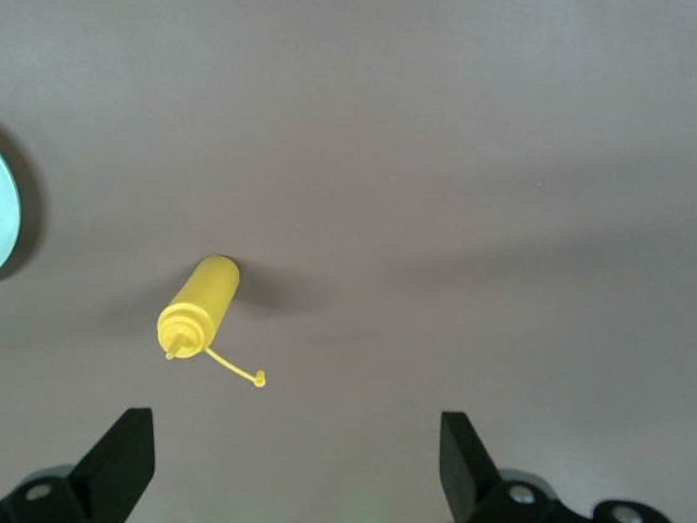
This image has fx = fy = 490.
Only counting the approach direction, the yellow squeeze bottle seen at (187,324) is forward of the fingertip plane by 23.0cm.
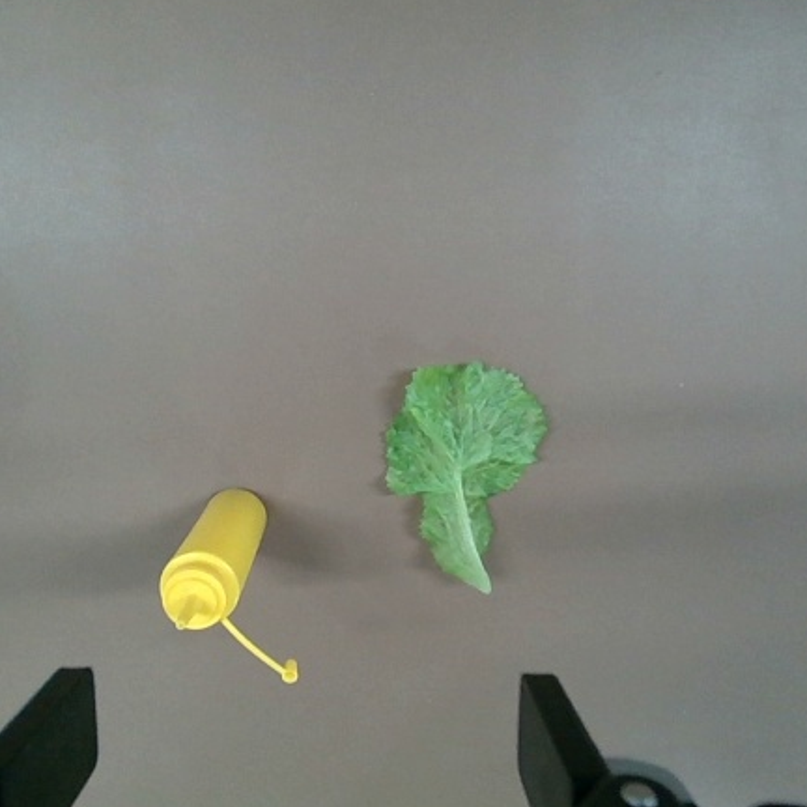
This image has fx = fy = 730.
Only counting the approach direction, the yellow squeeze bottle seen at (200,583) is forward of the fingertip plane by 24.8cm.
